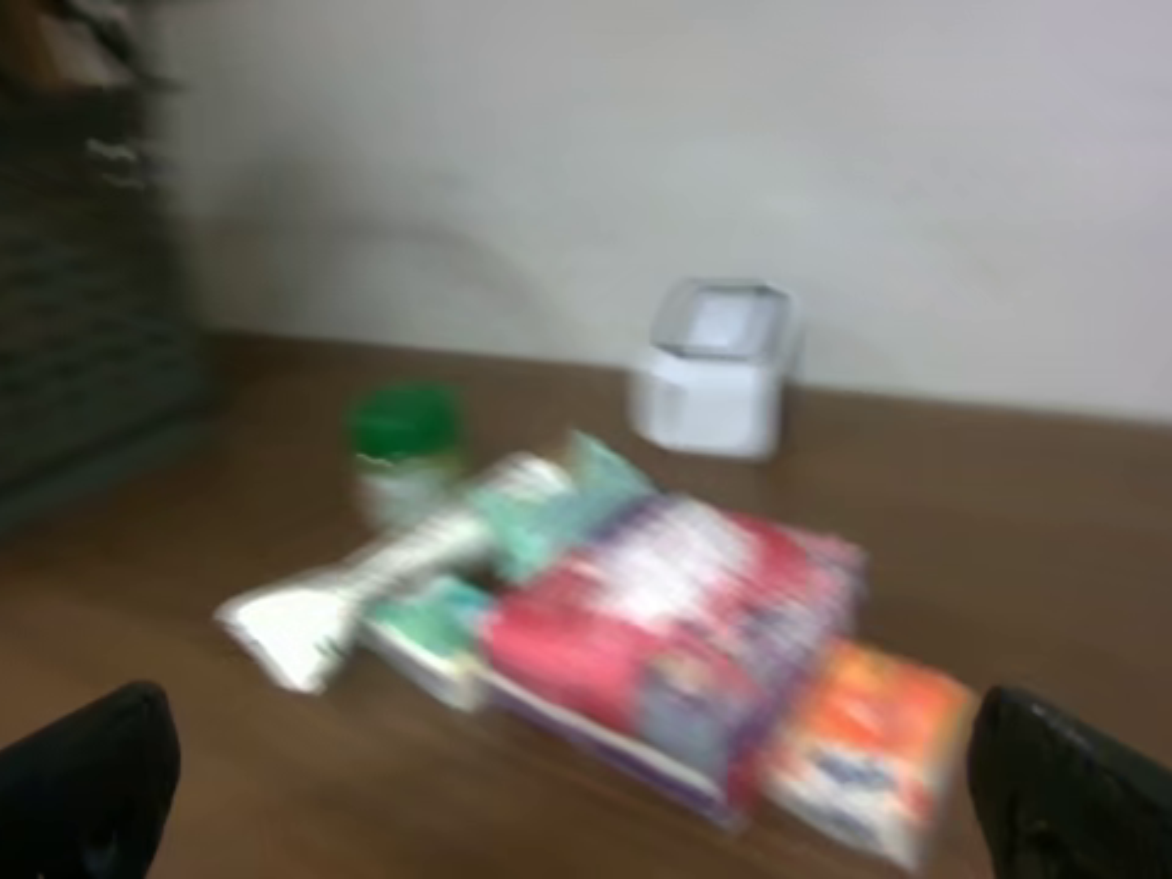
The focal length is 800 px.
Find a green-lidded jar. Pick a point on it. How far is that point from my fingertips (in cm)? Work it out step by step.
Where the fingertips would meet: at (562, 727), depth ≈ 9.5 cm
Green-lidded jar: at (406, 430), depth ≈ 45.9 cm
Ahead = object depth - fingertip depth = 45.9 - 9.5 = 36.4 cm
Right of the fingertips ≈ -9.1 cm
Down from the fingertips ≈ -3.8 cm
Straight-line distance = √(ahead² + right² + down²) = √(36.4² + (-9.1)² + (-3.8)²) = 37.7 cm
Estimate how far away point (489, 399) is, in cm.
68.5
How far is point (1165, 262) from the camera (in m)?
0.490
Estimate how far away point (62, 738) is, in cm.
7.7
